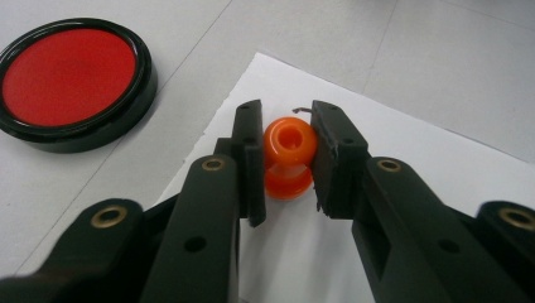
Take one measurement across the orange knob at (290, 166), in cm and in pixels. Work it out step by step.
Physical size: about 3.2 cm
Opposite edges: (290, 118), (290, 198)
Size in pixels = 198 - 118 = 80 px
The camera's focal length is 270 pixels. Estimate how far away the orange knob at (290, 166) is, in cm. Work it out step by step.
Distance = focal length * physical size / size in pixels = 270 * 3.2 / 80 = 10.8 cm
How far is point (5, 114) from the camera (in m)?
0.11
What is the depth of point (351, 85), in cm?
14.1
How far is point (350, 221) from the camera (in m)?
0.11
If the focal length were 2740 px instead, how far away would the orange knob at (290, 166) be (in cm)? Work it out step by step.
Distance = focal length * physical size / size in pixels = 2740 * 3.2 / 80 = 109.6 cm
